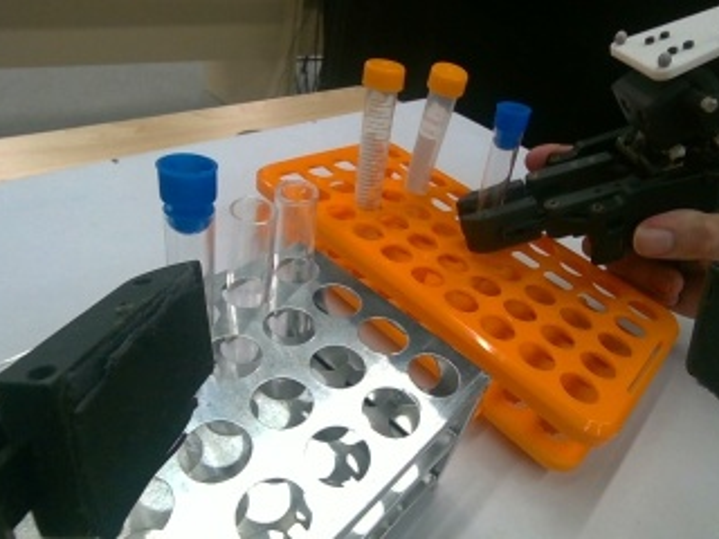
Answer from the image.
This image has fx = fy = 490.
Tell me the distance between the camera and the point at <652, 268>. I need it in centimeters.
Approx. 27.1 centimeters
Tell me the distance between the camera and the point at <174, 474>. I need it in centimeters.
Approx. 12.6 centimeters
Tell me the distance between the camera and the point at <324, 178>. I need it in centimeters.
Approx. 31.7 centimeters
